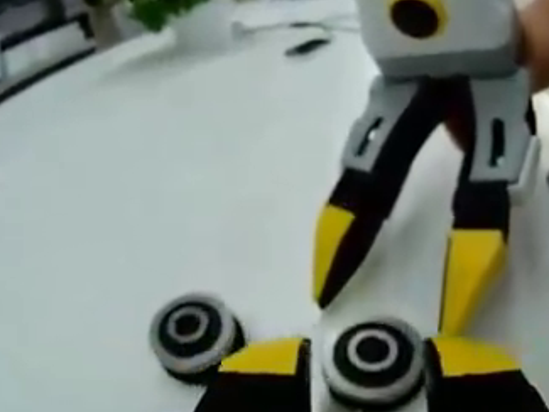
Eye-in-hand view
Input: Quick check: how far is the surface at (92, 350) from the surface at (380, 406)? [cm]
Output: 15.0 cm
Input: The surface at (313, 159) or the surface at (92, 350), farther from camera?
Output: the surface at (313, 159)
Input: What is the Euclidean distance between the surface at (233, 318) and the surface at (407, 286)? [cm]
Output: 9.0 cm
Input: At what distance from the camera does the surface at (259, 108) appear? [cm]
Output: 39.6 cm
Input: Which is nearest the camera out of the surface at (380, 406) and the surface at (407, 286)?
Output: the surface at (380, 406)
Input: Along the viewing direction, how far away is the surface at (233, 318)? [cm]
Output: 16.4 cm
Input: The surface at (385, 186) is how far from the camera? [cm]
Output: 17.8 cm
